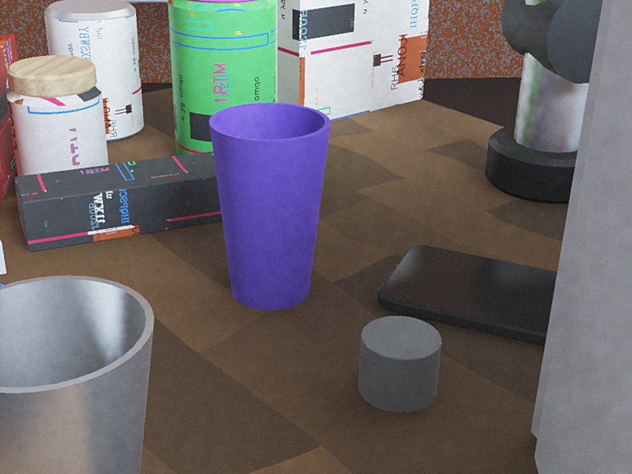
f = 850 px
From the lens, the box @ [117, 200] is about 55 centimetres away.
Between the jar @ [56, 114] and the cup @ [269, 197], the nearer to the camera turns out to be the cup.
The image puts the cylinder @ [399, 363] at a depth of 39 centimetres.
The spot at [216, 129] appears at a camera distance of 44 centimetres.
The z-distance from the camera to the spot at [77, 426] is 29 centimetres.
The 3D distance between the jar @ [56, 114] and the cylinder @ [399, 363] comes to 32 centimetres.
The camera sees the spot at [59, 119] at a depth of 58 centimetres.
